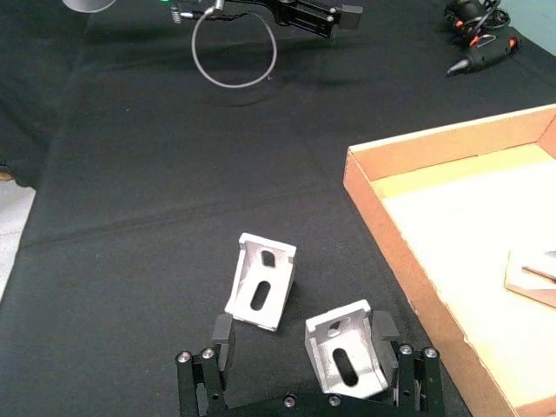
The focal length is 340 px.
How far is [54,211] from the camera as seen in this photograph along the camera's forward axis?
0.282 m

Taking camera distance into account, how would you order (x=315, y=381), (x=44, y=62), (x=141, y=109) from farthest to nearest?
(x=44, y=62) → (x=141, y=109) → (x=315, y=381)

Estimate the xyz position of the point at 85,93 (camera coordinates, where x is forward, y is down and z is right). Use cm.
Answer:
(39.2, -13.4, -22.2)

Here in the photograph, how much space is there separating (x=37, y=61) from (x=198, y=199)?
2.709 ft

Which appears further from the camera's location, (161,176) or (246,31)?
(246,31)

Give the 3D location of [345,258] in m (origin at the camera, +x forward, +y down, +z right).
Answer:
(0.249, 0.036, 0.049)

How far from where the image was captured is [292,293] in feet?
0.764

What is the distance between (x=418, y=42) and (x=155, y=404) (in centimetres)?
49.7

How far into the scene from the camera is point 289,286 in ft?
0.734

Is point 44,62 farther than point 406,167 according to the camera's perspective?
Yes

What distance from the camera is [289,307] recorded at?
0.742 feet

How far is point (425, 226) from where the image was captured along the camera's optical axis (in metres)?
0.264

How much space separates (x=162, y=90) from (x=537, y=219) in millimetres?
387

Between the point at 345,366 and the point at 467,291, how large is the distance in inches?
3.93

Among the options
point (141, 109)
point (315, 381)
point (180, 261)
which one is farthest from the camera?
point (141, 109)

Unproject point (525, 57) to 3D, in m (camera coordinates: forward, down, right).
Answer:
(0.423, -0.189, 0.309)

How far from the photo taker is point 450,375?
19.5 cm

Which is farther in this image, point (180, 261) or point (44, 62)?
point (44, 62)

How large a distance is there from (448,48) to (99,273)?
0.478 m

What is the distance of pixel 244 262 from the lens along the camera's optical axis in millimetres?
222

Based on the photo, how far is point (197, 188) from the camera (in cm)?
29.6

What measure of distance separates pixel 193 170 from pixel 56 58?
76.9 cm

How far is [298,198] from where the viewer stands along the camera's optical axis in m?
0.286
